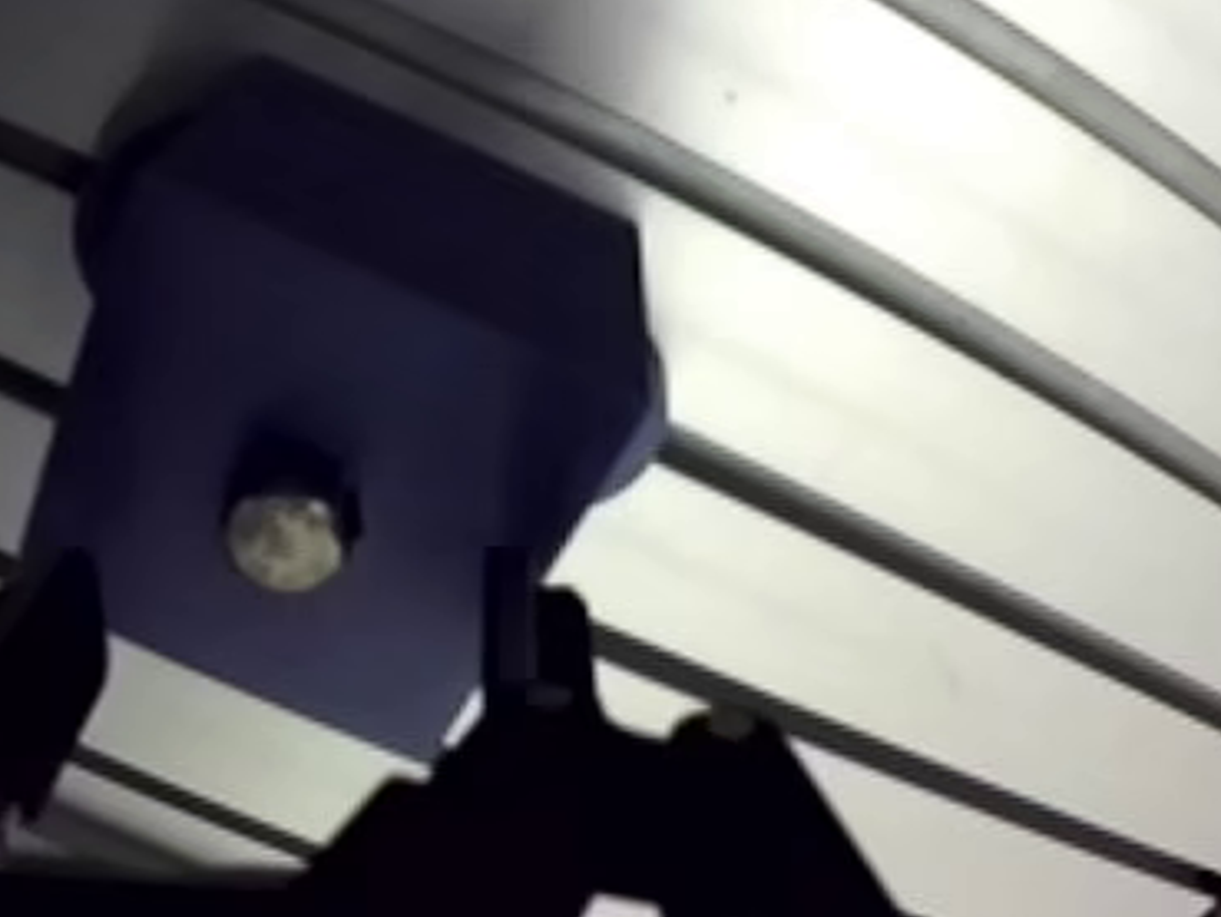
The estimated width of the dark blue block at (x=368, y=302) is 0.073 meters.
Relative to the camera, the dark blue block at (x=368, y=302) sits at a depth of 0.163 meters.
